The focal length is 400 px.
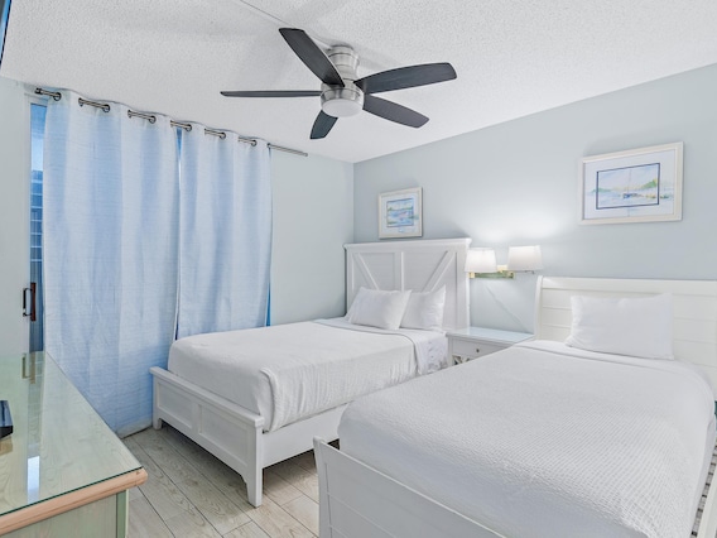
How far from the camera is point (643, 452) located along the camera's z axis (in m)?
1.23

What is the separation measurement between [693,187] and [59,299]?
425cm

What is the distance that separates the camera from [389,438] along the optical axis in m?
1.48

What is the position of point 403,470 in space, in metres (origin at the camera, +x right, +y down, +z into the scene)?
(0.16, 0.71, 1.40)

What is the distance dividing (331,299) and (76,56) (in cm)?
309

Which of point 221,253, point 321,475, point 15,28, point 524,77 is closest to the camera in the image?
point 321,475

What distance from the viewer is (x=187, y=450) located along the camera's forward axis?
278 centimetres

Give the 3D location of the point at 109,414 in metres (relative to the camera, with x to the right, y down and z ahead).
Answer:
(-1.84, 1.07, 2.93)

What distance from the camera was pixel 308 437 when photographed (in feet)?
8.02

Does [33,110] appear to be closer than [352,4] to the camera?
No

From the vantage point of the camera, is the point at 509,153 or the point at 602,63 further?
the point at 509,153

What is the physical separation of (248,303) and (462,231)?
215 cm

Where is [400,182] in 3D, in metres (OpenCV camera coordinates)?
(0.46, -0.94, 4.31)

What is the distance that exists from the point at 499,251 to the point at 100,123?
3.34m

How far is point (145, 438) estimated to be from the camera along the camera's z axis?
295cm

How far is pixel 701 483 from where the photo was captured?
1.62 metres

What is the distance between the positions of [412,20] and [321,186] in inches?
104

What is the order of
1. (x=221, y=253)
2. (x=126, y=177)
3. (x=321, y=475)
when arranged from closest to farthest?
(x=321, y=475)
(x=126, y=177)
(x=221, y=253)

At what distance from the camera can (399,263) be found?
413 cm

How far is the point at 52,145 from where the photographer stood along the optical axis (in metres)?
2.74

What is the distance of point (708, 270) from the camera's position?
243cm

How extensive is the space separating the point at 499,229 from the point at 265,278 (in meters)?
2.23

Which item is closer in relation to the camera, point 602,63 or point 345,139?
point 602,63
